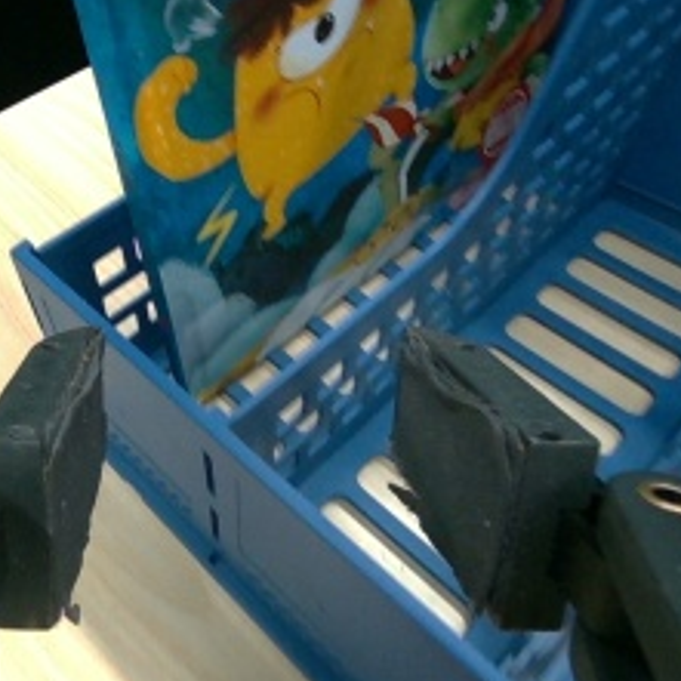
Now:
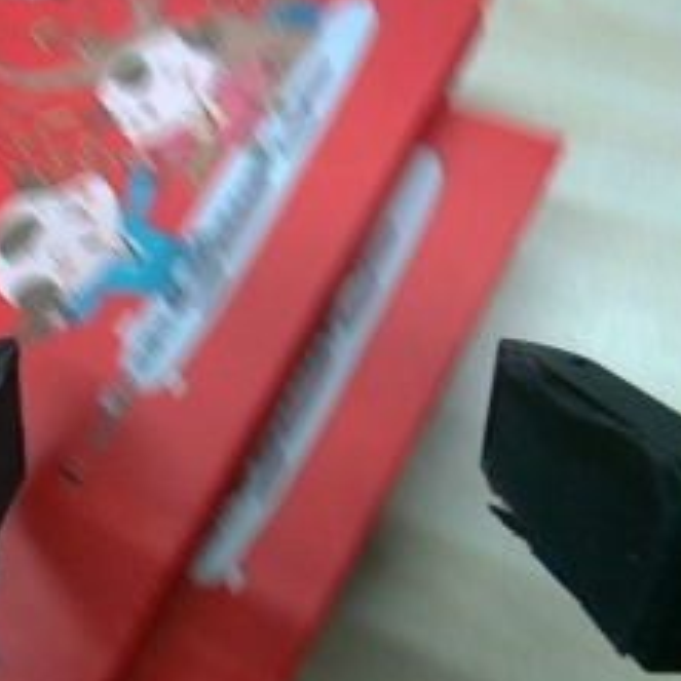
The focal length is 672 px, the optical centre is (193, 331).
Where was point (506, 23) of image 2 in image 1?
out of view
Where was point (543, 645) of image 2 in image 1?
out of view
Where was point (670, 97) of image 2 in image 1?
out of view
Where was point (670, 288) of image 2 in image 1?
out of view
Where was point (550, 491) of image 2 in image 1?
on the gripper
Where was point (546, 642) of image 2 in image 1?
out of view
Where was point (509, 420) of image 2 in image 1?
on the gripper
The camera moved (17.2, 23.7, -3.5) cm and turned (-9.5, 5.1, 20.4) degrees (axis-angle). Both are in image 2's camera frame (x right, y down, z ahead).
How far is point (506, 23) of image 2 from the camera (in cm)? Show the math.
Same point in image 1: out of view, so can't triangulate
Depth by eye ≈ 17.1 cm
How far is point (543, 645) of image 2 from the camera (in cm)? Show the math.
Same point in image 1: out of view, so can't triangulate
Depth by eye ≈ 11.3 cm
